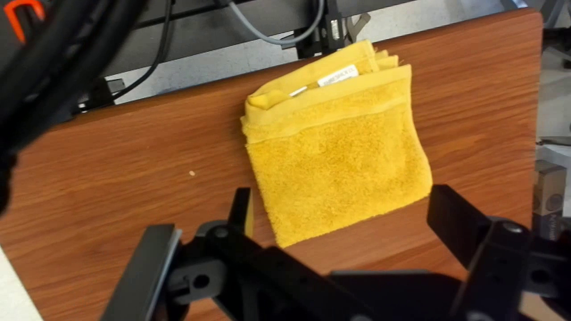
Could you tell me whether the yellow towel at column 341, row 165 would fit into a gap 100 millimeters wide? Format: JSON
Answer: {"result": false}
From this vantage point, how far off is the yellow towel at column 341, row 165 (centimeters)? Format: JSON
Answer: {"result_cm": 34.6}
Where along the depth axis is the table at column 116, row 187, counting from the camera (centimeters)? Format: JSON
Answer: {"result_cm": 31.8}
